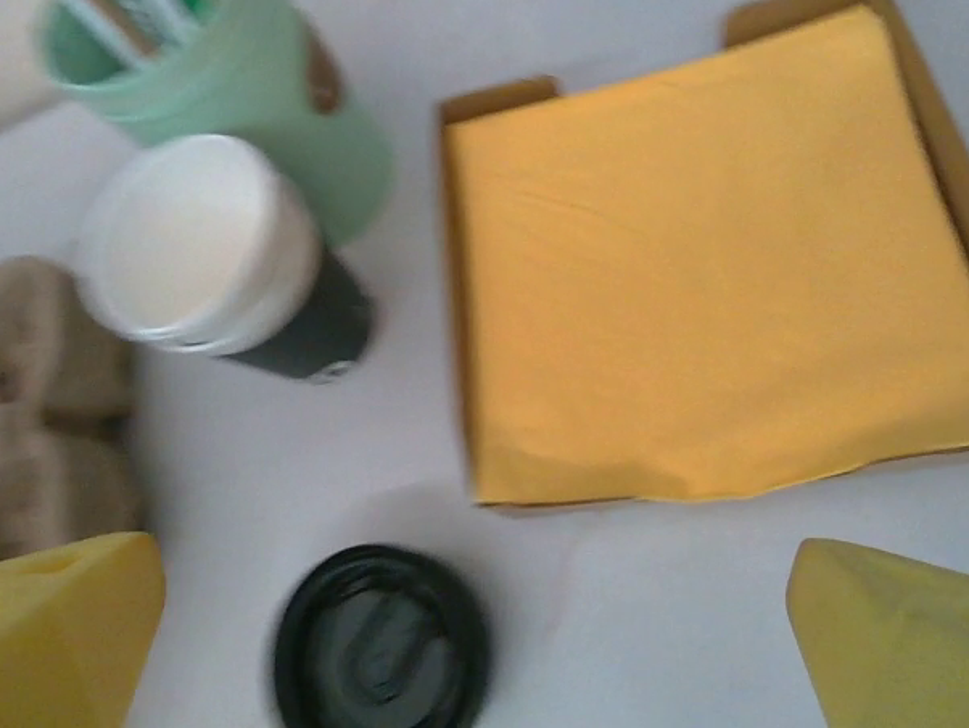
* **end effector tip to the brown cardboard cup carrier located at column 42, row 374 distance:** 32 cm
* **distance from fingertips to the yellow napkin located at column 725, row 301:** 21 cm
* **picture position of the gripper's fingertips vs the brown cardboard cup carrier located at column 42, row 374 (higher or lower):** lower
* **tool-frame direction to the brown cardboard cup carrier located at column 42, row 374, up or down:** down
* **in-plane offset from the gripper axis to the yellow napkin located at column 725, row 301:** right: 10 cm; down: 3 cm
